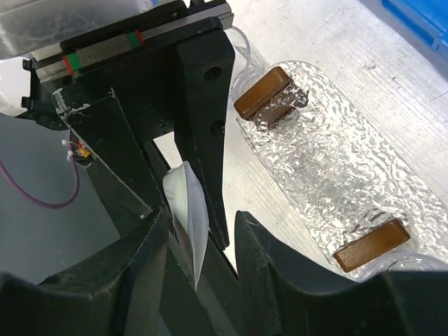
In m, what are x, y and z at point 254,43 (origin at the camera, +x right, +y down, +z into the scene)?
(0.038, -0.156, 0.432)

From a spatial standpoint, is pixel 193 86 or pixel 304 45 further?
pixel 304 45

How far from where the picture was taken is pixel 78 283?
0.217 feet

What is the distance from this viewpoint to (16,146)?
670 mm

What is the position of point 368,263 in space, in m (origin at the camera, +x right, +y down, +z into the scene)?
(0.121, 0.080, 0.288)

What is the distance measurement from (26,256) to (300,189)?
1.796 ft

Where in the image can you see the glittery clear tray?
(338, 159)

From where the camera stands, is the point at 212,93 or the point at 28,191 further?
the point at 28,191

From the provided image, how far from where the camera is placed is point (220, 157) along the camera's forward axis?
0.556ft

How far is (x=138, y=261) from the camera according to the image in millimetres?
86

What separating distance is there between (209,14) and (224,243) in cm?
12.2

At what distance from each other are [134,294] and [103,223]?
1.627 ft

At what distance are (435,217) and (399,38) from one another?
181 millimetres

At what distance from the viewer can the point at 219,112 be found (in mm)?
153

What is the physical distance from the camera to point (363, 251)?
0.279 meters

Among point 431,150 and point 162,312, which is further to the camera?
point 162,312

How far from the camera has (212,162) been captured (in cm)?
16.8

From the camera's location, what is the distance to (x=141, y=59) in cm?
12.6
